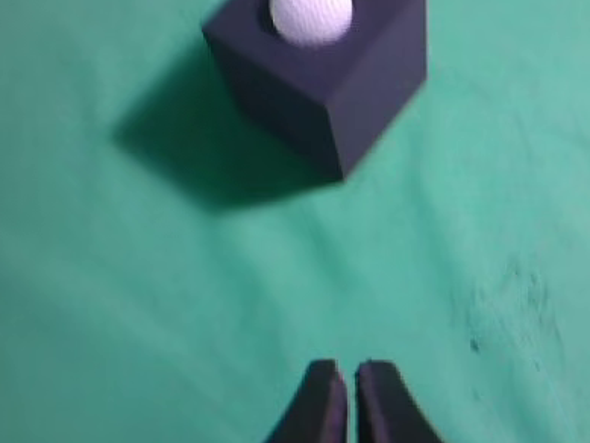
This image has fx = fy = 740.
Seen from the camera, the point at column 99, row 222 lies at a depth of 43.3 cm.
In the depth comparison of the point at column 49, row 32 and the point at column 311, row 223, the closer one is the point at column 311, row 223.
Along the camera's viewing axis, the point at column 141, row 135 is 45.2 cm out.
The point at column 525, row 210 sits 39.3 cm from the camera.
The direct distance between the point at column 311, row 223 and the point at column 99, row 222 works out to 12.2 cm.
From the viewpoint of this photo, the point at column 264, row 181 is 42.5 cm away.
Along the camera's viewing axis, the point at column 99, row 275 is 42.0 cm out.
